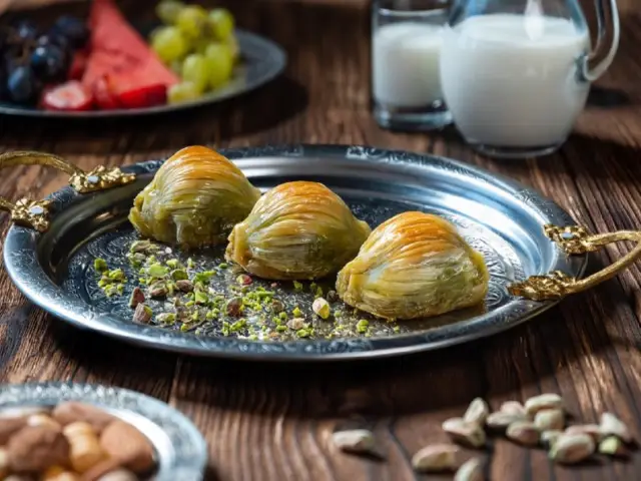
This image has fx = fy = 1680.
Quick one: the golden baklava pastry near 413,271 nearer the lens than the strawberry near 67,97?
=> Yes.
Quick one: the almond near 81,415 or the spot at 617,300, which is farther out from the camera?
=> The spot at 617,300.
Estimate depth: the spot at 84,151.
=> ~98.4 centimeters.
